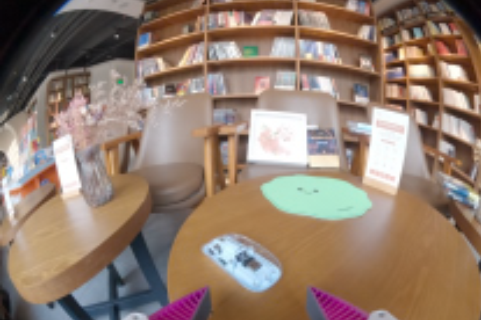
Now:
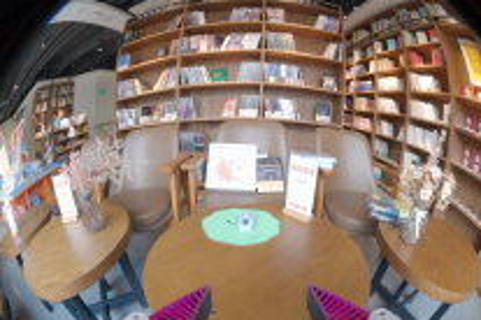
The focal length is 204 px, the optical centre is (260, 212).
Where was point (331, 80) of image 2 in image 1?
[367, 60]
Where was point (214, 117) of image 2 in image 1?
[247, 93]
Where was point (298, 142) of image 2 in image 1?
hidden
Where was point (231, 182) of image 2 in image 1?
[277, 154]
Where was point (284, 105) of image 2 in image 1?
[322, 83]
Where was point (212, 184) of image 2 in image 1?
[255, 156]
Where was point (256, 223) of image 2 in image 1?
[339, 193]
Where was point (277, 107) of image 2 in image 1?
[315, 85]
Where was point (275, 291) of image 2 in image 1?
[405, 286]
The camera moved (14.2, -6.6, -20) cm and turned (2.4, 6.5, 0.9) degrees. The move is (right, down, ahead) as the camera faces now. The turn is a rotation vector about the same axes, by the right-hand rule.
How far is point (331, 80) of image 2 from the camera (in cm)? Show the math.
In image 1: (367, 60)
Lens distortion: too large to triangulate
Depth ~ 179.4 cm
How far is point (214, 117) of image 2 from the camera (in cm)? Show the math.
In image 1: (247, 93)
Lens distortion: too large to triangulate
Depth ~ 213.1 cm
